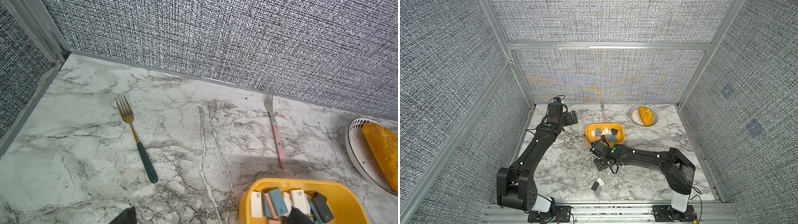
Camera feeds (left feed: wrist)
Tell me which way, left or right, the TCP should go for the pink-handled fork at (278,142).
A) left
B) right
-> B) right
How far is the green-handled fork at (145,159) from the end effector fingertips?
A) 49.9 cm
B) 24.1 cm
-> B) 24.1 cm
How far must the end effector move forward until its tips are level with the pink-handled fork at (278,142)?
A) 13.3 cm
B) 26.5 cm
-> B) 26.5 cm
